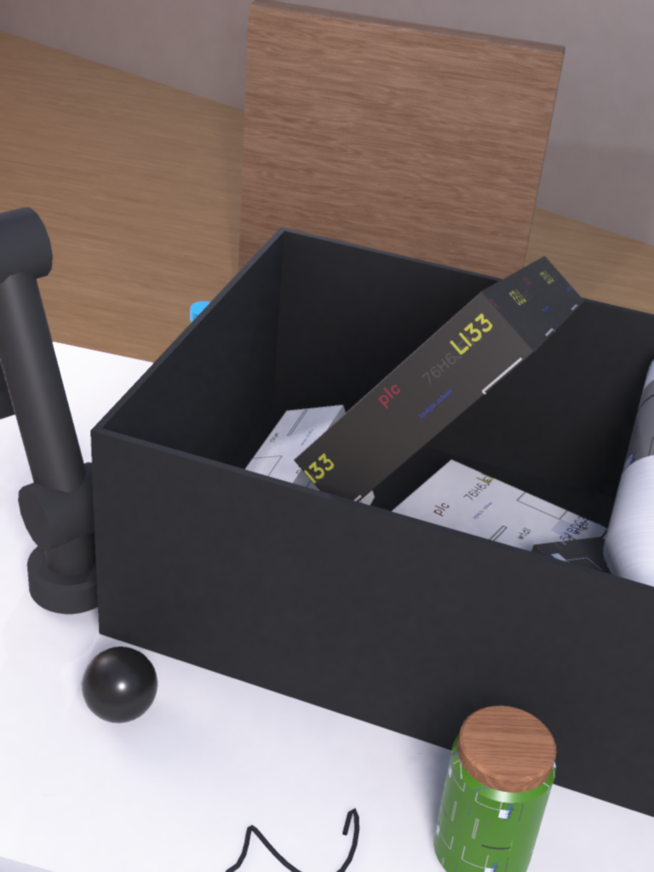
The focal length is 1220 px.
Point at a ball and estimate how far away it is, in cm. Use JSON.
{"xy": [119, 685], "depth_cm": 95.5}
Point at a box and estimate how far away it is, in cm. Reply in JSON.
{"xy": [439, 381], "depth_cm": 90.1}
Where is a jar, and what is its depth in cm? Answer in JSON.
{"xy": [495, 792], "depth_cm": 82.8}
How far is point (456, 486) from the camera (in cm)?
117.9
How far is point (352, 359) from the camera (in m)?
1.303
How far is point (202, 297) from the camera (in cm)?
335.6
